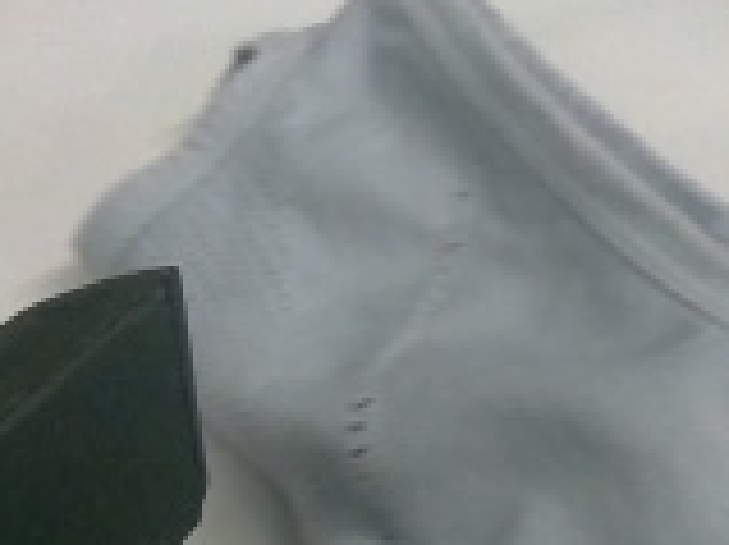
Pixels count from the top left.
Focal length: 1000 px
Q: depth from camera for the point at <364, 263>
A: 21.0 cm, roughly.
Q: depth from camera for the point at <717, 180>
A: 31.5 cm, roughly.
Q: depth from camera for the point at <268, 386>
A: 20.3 cm, roughly.
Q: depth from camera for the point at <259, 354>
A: 20.9 cm, roughly.
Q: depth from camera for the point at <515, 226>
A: 19.6 cm, roughly.
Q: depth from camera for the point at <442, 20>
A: 21.8 cm, roughly.
